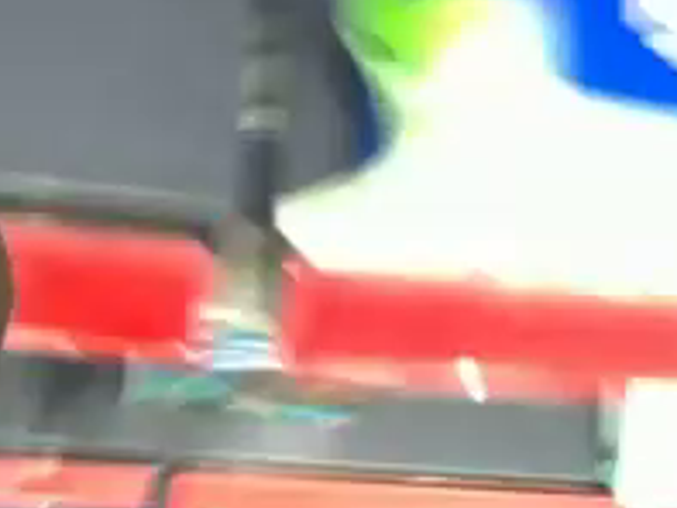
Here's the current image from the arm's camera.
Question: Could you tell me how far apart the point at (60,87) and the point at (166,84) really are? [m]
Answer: approx. 0.029 m

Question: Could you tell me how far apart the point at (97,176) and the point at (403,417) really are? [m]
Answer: approx. 0.475 m

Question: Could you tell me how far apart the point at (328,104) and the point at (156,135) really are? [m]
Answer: approx. 0.049 m

